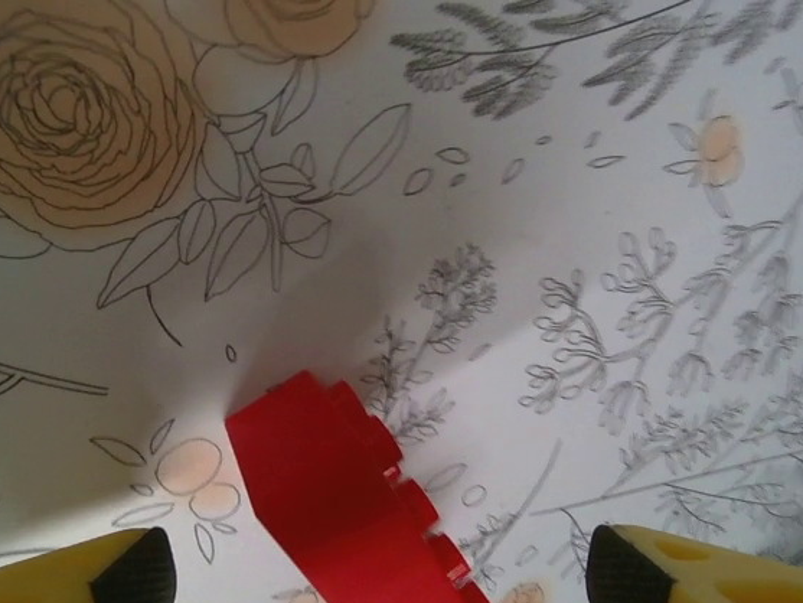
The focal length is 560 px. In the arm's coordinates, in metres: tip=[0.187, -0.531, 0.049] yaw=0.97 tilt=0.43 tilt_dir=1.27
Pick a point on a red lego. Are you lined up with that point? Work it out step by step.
Red lego: at (358, 534)
Going straight down, the gripper lands at: (380, 552)
Gap right in the picture ≈ -0.005 m
Gap up in the picture ≈ 0.007 m
Picture right, in the arm's axes = (cos(yaw), sin(yaw)) = (cos(0.97), sin(0.97)) = (0.565, 0.825)
Picture up, in the arm's axes = (-sin(yaw), cos(yaw)) = (-0.825, 0.565)
Move = gap right × picture right + gap up × picture up = -0.005 × (0.565, 0.825) + 0.007 × (-0.825, 0.565) = (-0.009, 0.000) m
Goal = tip + move = (0.187, -0.531) + (-0.009, 0.000) = (0.178, -0.531) m
Length of the move = √((-0.009)² + 0.000²) = 0.009 m
Lined up (within 0.02 m)? 0.009 < 0.02, so yes
